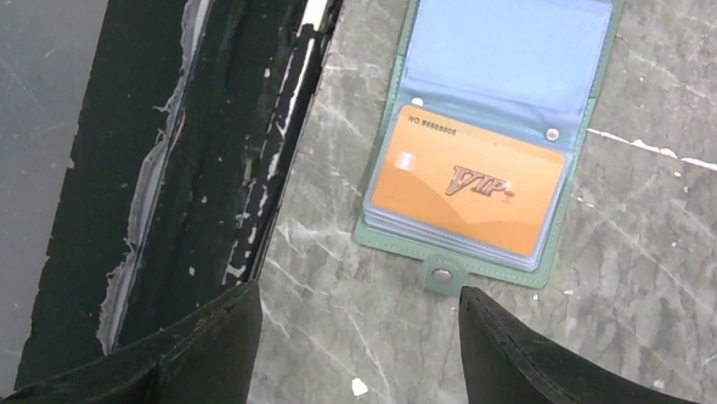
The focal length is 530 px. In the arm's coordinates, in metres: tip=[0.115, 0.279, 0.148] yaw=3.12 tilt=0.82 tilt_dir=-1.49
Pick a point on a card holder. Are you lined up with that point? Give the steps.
Card holder: at (512, 21)
Where the gripper would land if it went straight down: (393, 253)
Offset right in the image ≈ 0.059 m
Offset up in the image ≈ 0.117 m
Image right, in the arm's axes = (cos(yaw), sin(yaw)) = (cos(3.12), sin(3.12)) = (-1.000, 0.022)
Image up, in the arm's axes = (-sin(yaw), cos(yaw)) = (-0.022, -1.000)
Move = offset right × image right + offset up × image up = 0.059 × (-1.000, 0.022) + 0.117 × (-0.022, -1.000) = (-0.062, -0.116) m
Target = tip + move = (0.115, 0.279) + (-0.062, -0.116) = (0.053, 0.163) m
Length of the move = √((-0.062)² + (-0.116)²) = 0.132 m
Lined up (within 0.02 m)? 0.132 ≥ 0.02, so no
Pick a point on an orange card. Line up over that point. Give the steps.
Orange card: at (468, 180)
Where the gripper would land if it went straight down: (393, 253)
Offset right in the image ≈ 0.038 m
Offset up in the image ≈ 0.039 m
Image right, in the arm's axes = (cos(yaw), sin(yaw)) = (cos(3.12), sin(3.12)) = (-1.000, 0.022)
Image up, in the arm's axes = (-sin(yaw), cos(yaw)) = (-0.022, -1.000)
Move = offset right × image right + offset up × image up = 0.038 × (-1.000, 0.022) + 0.039 × (-0.022, -1.000) = (-0.039, -0.038) m
Target = tip + move = (0.115, 0.279) + (-0.039, -0.038) = (0.076, 0.241) m
Length of the move = √((-0.039)² + (-0.038)²) = 0.054 m
Lined up before moving (within 0.02 m)? 0.054 ≥ 0.02, so no
